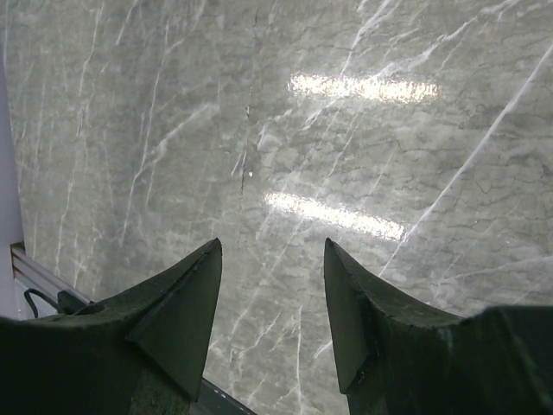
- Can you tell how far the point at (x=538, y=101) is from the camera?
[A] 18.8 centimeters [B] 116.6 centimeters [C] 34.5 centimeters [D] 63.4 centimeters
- A
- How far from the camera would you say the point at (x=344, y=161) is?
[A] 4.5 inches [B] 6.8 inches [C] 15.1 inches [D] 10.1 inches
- D
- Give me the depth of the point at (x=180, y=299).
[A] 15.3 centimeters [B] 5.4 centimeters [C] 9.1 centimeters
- C
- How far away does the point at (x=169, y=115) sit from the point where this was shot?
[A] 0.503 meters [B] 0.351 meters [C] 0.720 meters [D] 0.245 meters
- B
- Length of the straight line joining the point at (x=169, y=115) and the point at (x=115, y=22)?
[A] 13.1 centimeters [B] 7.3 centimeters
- A
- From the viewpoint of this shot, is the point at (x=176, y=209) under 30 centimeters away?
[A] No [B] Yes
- A
